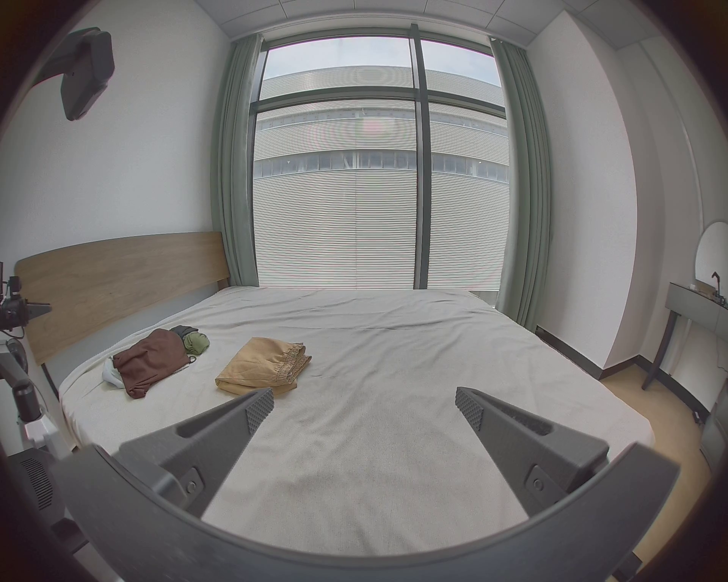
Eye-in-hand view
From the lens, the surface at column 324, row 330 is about 0.81 m away.
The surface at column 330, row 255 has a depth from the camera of 1.57 m.
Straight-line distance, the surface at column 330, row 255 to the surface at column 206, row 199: 1.15 m.
